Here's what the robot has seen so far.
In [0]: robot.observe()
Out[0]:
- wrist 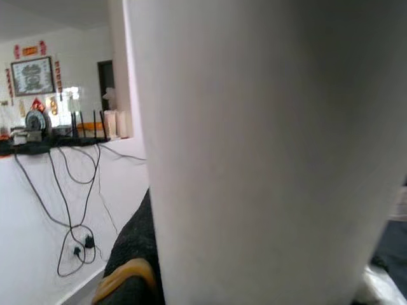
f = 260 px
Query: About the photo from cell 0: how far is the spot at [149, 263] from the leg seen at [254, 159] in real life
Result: ~0.035 m.
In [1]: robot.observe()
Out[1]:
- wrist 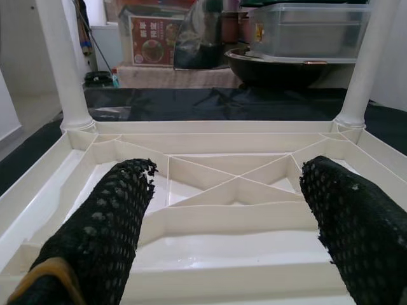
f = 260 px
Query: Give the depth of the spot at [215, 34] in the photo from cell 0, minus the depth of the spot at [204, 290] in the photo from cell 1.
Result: -0.130 m.
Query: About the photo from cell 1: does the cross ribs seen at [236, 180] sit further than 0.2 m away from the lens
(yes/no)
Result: Yes.
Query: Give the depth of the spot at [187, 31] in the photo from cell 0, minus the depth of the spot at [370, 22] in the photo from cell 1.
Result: -0.331 m.
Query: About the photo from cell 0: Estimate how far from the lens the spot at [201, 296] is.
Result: ~0.064 m.
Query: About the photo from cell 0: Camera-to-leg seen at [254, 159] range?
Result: ~0.052 m.
